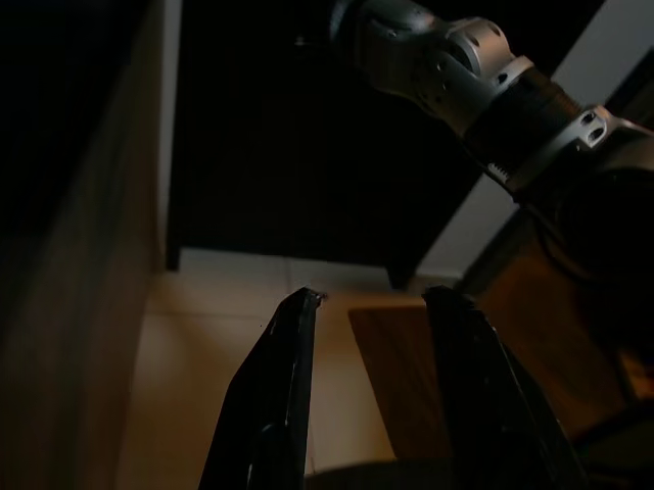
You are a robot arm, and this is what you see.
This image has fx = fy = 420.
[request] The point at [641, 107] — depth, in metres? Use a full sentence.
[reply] Relative to the camera, the point at [641, 107] sits at a depth of 0.839 m.
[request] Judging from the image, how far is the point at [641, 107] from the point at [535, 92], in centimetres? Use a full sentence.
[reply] The 3D distance between the point at [641, 107] and the point at [535, 92] comes to 84.2 cm.
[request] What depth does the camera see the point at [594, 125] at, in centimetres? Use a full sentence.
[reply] The camera is separated from the point at [594, 125] by 21.0 cm.
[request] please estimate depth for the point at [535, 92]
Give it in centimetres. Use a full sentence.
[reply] The point at [535, 92] appears at a camera distance of 22.0 cm.
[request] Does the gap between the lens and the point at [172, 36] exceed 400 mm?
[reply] Yes.
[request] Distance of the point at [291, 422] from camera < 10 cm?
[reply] Yes.
